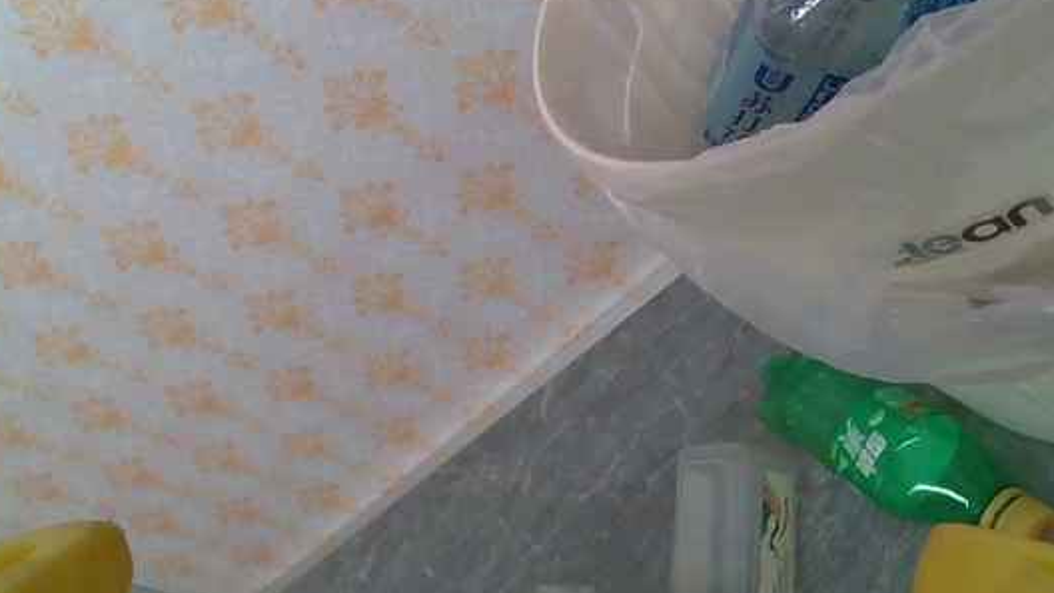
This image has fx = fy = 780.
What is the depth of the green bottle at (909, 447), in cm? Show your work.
Real span ≈ 5.4 cm
Endpoints: (876, 501), (933, 410)
Span in the image = √((933 − 876)² + (501 − 410)²) = 107 px
Distance from the camera = focal length × real span ÷ span in the image = 780 × 5.4 ÷ 107 = 39.4 cm
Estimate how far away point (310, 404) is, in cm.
76.5
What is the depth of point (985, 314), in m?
0.221
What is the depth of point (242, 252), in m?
0.637
